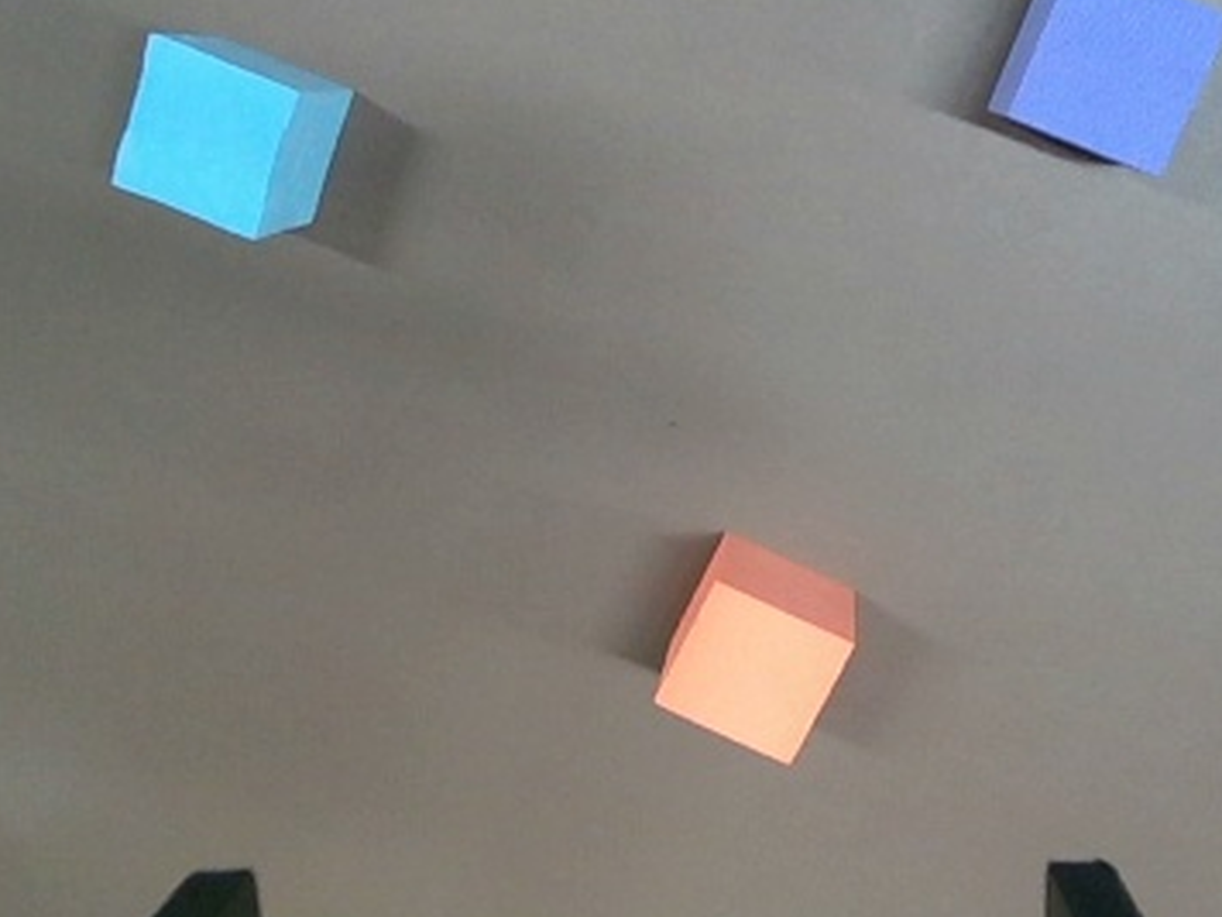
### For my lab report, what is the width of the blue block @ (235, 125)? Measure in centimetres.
~7.5 cm.

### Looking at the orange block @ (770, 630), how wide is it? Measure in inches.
~2.5 in.

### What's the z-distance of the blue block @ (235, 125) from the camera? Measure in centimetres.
~48.4 cm.

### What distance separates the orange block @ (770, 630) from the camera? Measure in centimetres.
~52.8 cm.

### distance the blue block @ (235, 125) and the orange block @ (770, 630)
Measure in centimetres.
~27.8 cm.

